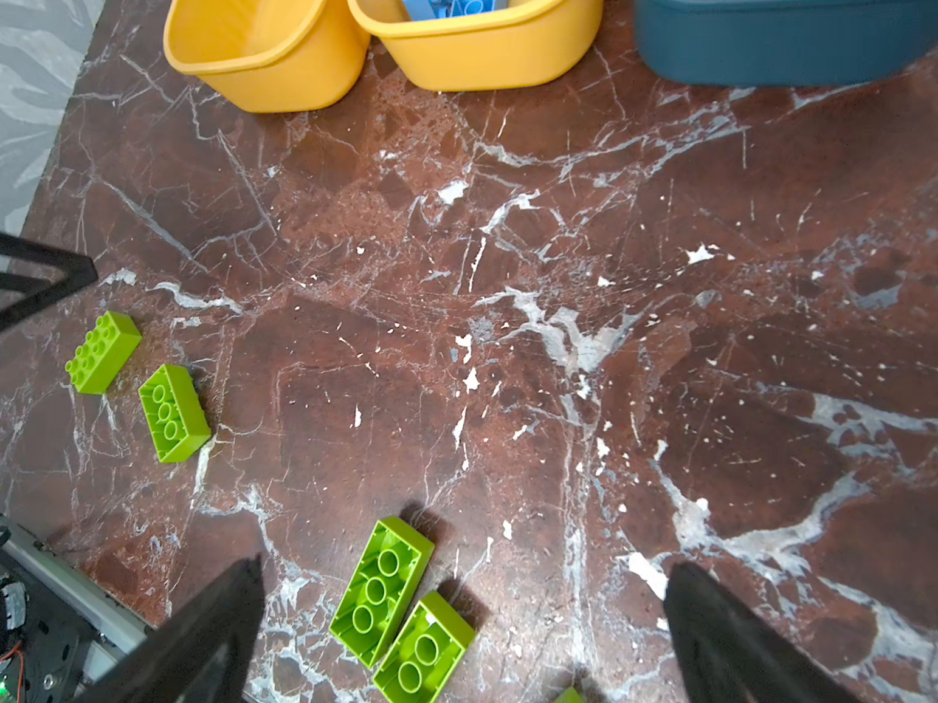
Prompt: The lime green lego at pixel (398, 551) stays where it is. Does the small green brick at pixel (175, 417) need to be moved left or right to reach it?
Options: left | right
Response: right

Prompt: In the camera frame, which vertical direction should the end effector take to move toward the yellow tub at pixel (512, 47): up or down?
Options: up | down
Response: up

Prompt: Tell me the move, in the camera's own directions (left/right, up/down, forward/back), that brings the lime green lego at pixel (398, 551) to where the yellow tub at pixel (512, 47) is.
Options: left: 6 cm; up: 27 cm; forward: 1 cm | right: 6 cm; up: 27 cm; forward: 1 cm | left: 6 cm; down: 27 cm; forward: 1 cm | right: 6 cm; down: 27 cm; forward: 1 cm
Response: right: 6 cm; up: 27 cm; forward: 1 cm

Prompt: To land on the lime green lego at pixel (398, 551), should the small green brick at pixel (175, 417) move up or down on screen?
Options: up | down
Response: down

